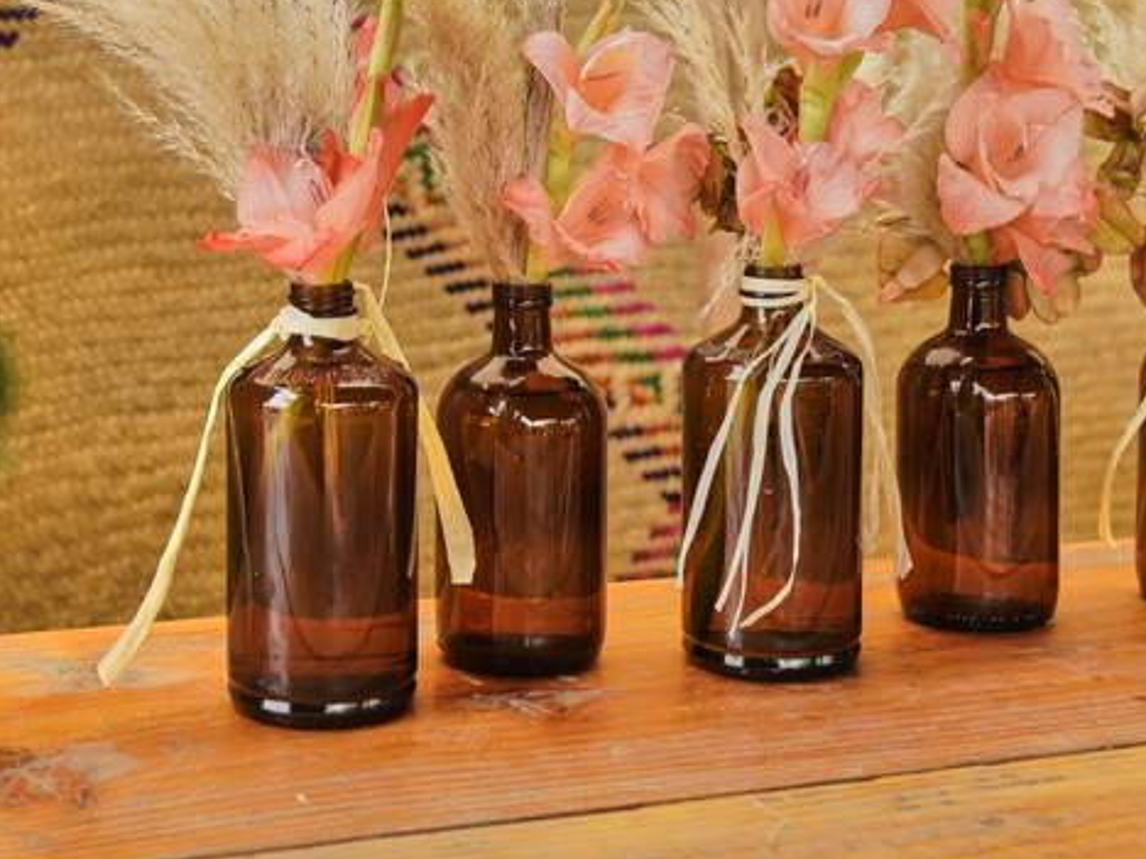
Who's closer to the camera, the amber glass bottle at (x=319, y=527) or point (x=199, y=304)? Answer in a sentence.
Of the amber glass bottle at (x=319, y=527) and point (x=199, y=304), the one in front from the camera's view is the amber glass bottle at (x=319, y=527).
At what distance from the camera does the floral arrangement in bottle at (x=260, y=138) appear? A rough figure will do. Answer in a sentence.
The z-distance from the camera to the floral arrangement in bottle at (x=260, y=138) is 1.3 meters.
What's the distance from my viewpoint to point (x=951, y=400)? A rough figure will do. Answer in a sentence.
Relative to the camera, point (x=951, y=400) sits at a depth of 1.5 meters.
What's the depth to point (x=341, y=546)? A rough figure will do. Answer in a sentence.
From the viewpoint of this photo, point (x=341, y=546) is 1.3 meters away.
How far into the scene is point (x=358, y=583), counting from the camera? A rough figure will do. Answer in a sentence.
The scene depth at point (x=358, y=583) is 1.3 meters.
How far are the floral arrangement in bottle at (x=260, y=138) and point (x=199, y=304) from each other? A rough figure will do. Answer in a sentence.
As the crow flies, the floral arrangement in bottle at (x=260, y=138) to point (x=199, y=304) is 0.5 meters.
